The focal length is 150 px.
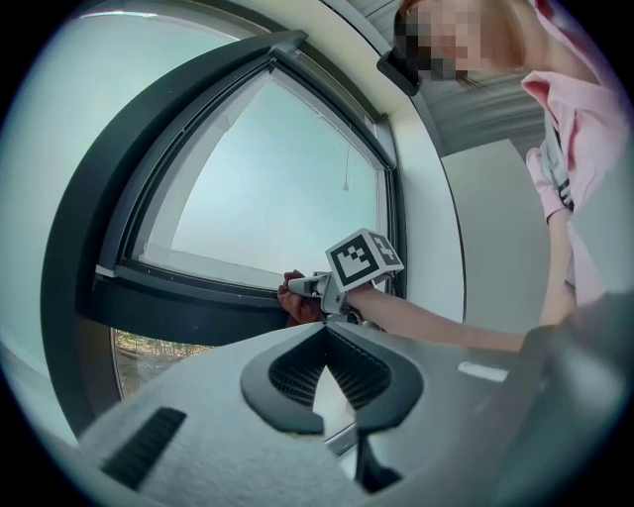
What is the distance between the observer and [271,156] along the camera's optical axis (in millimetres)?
371

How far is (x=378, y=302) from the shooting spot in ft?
0.60

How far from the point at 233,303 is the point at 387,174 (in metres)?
0.92

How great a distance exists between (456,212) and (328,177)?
0.59m

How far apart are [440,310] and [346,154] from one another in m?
0.79

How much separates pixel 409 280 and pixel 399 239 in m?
0.20

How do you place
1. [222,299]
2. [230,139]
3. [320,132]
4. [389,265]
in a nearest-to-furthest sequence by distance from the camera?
[389,265]
[222,299]
[230,139]
[320,132]

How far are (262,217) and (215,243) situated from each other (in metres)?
0.12

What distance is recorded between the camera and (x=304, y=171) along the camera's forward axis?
1.454ft

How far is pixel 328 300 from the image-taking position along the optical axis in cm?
20.1

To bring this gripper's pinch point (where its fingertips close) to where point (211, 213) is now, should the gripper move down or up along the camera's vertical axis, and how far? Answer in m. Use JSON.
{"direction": "up", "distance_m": 0.132}

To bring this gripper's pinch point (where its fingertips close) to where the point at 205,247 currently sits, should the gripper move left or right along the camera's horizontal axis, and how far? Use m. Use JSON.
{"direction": "left", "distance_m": 0.235}

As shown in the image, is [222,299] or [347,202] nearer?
[222,299]

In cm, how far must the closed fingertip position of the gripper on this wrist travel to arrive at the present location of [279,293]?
18.3

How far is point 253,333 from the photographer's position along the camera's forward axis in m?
0.24

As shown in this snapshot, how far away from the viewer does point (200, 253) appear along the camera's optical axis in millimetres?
248

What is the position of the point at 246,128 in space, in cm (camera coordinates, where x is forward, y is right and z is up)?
(32.0, -20.4, 34.0)

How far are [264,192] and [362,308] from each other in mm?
338

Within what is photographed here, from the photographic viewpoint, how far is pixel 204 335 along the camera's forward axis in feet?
0.60

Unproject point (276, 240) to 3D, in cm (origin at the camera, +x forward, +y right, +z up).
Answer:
(36.2, -10.7, 2.7)

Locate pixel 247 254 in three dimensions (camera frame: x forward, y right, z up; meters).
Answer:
(0.311, -0.160, -0.009)

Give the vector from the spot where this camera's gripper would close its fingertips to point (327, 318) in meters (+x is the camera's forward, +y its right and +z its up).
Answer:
(0.113, 0.003, -0.052)

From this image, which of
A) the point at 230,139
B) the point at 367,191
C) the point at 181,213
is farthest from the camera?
the point at 367,191

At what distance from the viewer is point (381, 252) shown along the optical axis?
0.602ft

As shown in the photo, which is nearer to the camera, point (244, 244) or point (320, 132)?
point (244, 244)

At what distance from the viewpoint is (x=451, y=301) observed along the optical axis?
471 mm

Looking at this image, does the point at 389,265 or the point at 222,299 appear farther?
the point at 222,299
